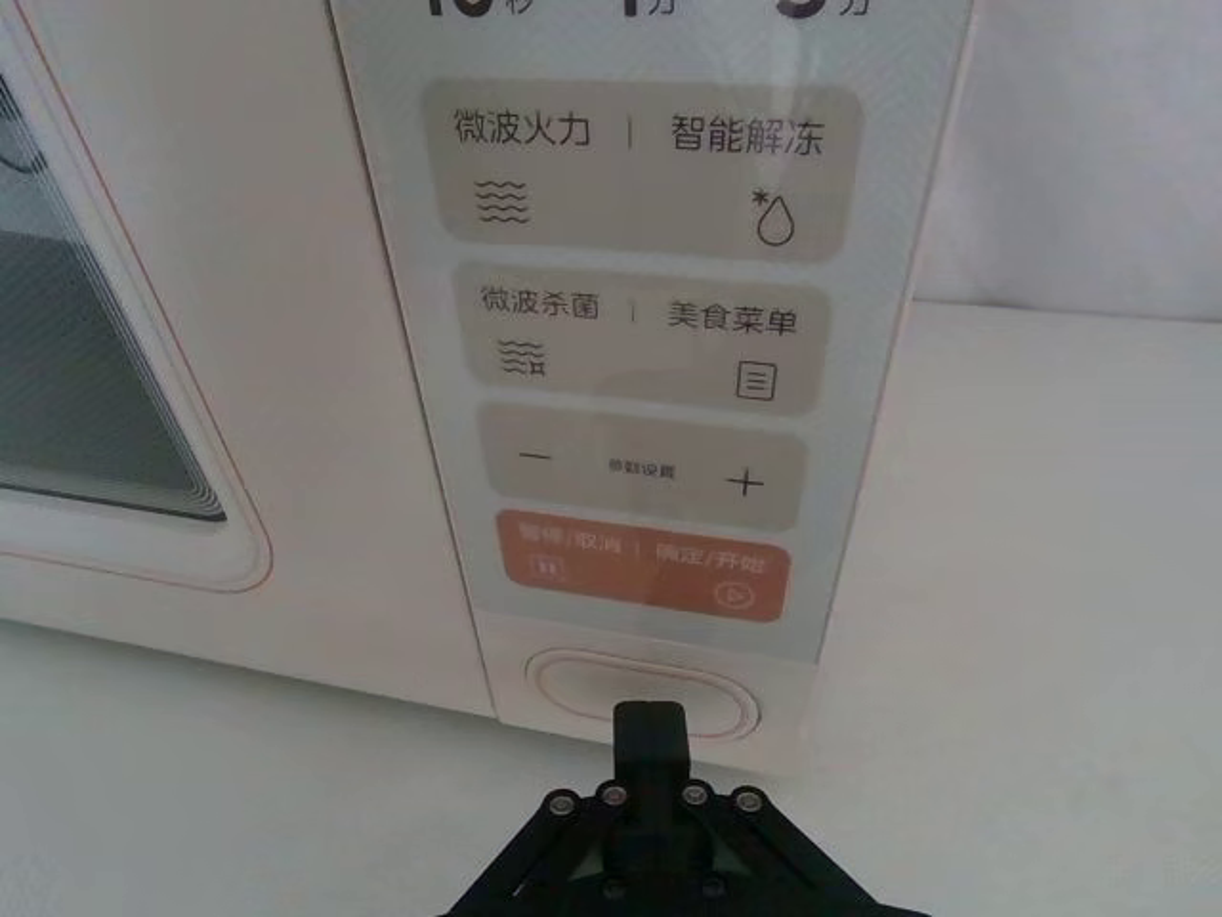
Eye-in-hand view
Input: Guess the length of the orange-red key at (644, 566).
[a] 3.0 centimeters [b] 5.8 centimeters [c] 11.1 centimeters
Output: [b] 5.8 centimeters
Input: How far from the camera would you say the control panel at (640, 344) is?
[a] 41.0 centimeters [b] 76.3 centimeters [c] 11.8 centimeters [d] 22.0 centimeters
Output: [c] 11.8 centimeters
